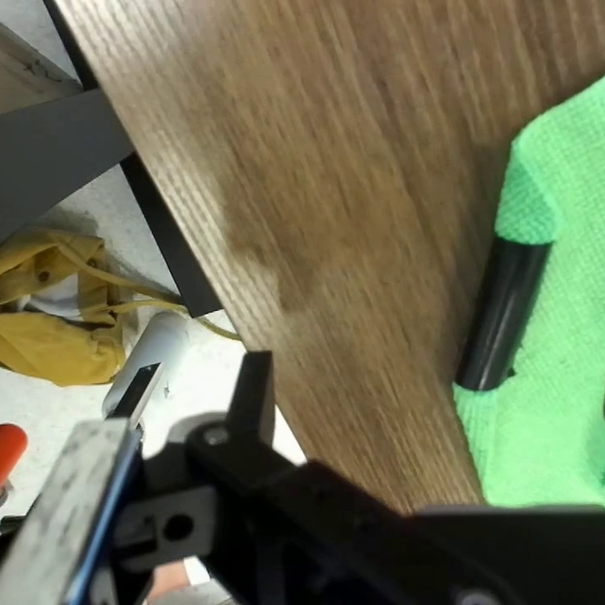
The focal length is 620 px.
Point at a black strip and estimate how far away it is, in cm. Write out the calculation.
Position in the image: (509, 282)
Edge pixels: (475, 307), (527, 321)
Size in the image = √((527 − 475)² + (321 − 307)²) = 54 px
Real size ≈ 1.6 cm
Depth = focal length × real size / size in the image = 620 × 1.6 / 54 = 18.4 cm
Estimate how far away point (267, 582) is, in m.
0.098
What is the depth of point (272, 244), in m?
0.183
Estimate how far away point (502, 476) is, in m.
0.215
